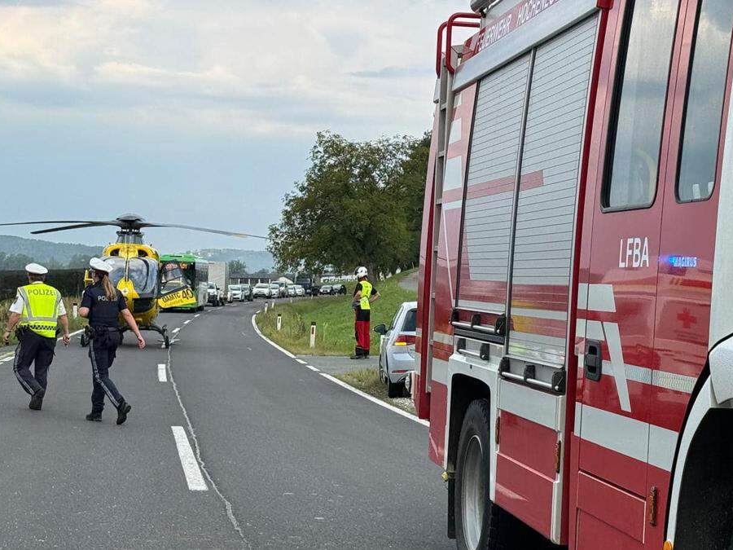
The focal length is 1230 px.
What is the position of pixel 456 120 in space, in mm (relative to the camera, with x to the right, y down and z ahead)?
(553, -950, 7530)

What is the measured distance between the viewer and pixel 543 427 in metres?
5.22

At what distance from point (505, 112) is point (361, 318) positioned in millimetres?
20628

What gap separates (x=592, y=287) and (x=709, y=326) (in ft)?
3.66

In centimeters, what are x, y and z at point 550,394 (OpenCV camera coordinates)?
(77, 50, 510)

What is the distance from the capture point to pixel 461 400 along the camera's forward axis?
7.08m

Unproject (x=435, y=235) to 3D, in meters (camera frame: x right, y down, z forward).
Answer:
(0.44, -0.25, 7.79)

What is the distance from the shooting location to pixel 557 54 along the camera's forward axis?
5571 millimetres

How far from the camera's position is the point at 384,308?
53838 millimetres

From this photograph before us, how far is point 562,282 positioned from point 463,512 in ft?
7.52

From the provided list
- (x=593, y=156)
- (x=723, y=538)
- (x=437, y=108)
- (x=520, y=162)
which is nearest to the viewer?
(x=723, y=538)

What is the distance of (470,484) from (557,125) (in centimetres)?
233

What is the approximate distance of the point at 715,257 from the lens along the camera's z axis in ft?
11.7

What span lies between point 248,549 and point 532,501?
2654 mm

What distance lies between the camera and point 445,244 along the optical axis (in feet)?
24.3

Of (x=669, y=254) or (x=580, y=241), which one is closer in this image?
(x=669, y=254)

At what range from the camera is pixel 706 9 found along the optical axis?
4.02 meters

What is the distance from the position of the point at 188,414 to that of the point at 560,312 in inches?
437

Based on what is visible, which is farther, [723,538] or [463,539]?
[463,539]

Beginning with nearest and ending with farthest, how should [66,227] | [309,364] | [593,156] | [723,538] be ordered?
[723,538], [593,156], [309,364], [66,227]

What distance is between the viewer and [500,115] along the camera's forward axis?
6.40m

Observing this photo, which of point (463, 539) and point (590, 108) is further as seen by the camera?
point (463, 539)

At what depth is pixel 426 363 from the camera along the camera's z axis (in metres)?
7.83
